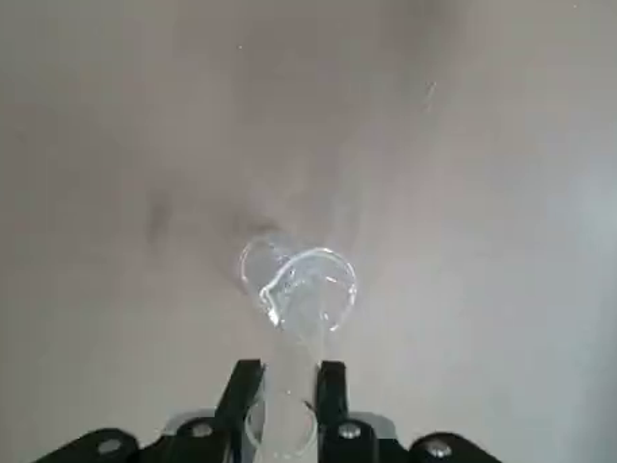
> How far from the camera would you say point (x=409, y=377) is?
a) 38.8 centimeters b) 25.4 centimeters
a
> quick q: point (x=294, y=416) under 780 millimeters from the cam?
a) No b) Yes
b
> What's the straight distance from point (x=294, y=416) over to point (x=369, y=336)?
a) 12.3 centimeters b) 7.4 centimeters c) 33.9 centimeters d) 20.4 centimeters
b
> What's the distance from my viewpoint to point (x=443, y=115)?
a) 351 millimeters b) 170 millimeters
a
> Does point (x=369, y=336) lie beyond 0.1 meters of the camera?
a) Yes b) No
a
